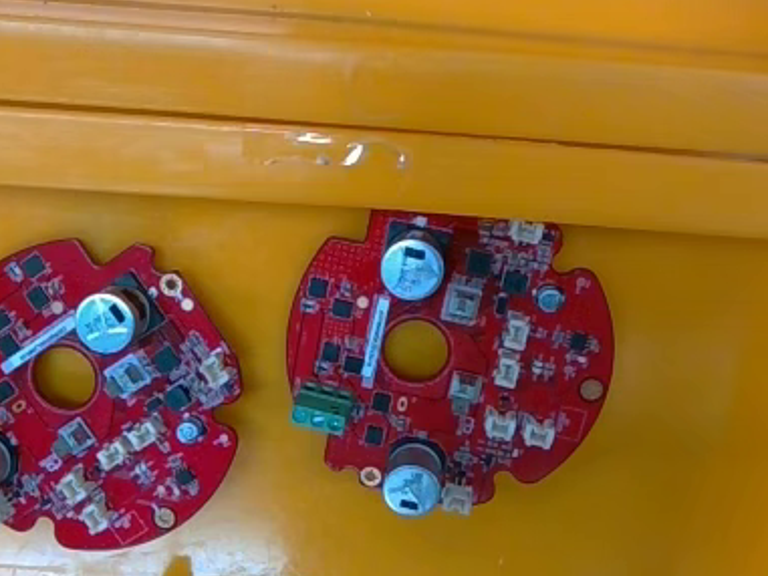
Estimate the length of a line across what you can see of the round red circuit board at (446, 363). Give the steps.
Actual size ≈ 9.1 cm
Edges: (286, 350), (610, 377)
Size in the image = sqrt((610 - 286)^2 + (377 - 350)^2) = 325 px
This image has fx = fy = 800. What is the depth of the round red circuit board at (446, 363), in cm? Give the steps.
Distance = focal length * actual size / size in the image = 800 * 9.1 / 325 = 22.4 cm
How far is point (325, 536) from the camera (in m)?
0.253
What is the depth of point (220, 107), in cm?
14.8
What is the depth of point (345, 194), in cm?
15.2
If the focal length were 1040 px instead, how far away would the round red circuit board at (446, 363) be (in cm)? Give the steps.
Distance = focal length * actual size / size in the image = 1040 * 9.1 / 325 = 29.1 cm
